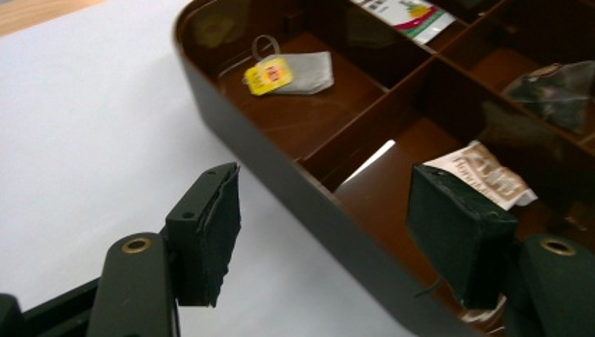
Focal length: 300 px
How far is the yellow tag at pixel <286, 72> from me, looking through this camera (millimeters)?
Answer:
230 mm
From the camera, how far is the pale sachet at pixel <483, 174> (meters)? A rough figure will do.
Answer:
0.19 m
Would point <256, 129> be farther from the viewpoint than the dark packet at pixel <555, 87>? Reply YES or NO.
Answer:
NO
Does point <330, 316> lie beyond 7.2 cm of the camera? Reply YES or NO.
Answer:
YES
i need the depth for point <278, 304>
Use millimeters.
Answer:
163 mm
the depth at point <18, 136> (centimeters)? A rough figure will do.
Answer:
21 cm
